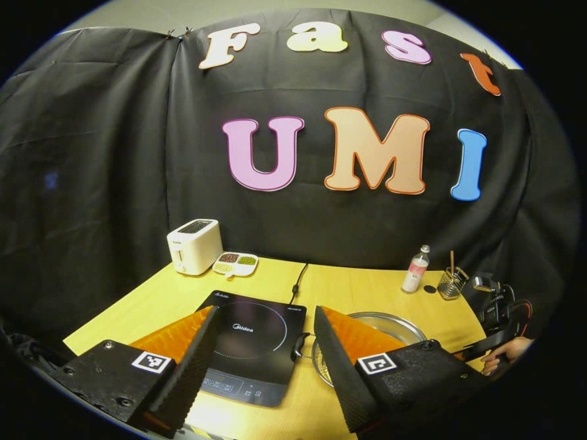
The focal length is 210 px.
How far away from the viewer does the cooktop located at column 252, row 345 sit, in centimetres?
~34.0 centimetres.
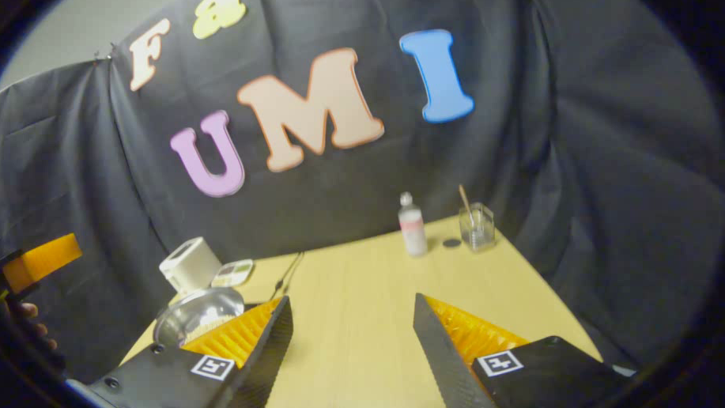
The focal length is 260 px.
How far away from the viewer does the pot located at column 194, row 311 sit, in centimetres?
~49.8 centimetres.
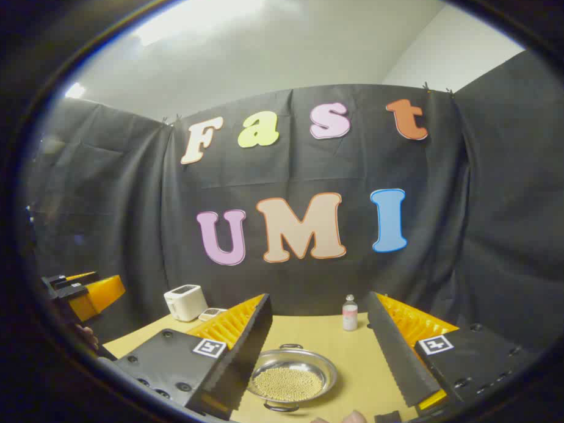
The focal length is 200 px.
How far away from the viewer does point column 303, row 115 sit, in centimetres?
~94.3 centimetres.
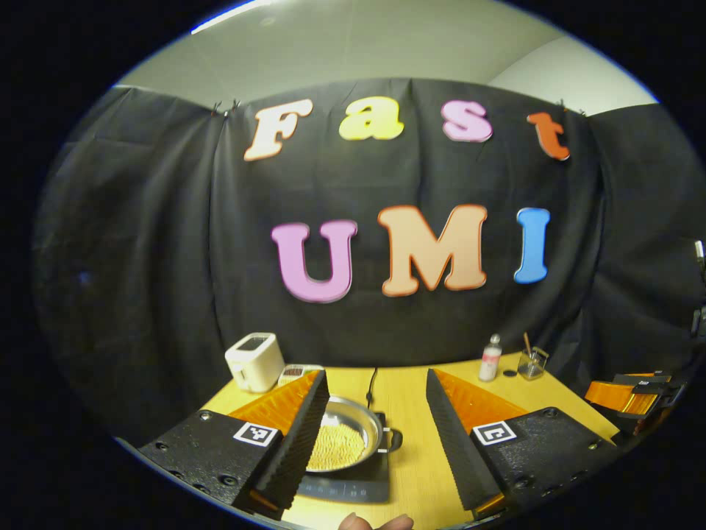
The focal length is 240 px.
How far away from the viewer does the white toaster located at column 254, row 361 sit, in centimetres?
~58.2 centimetres.
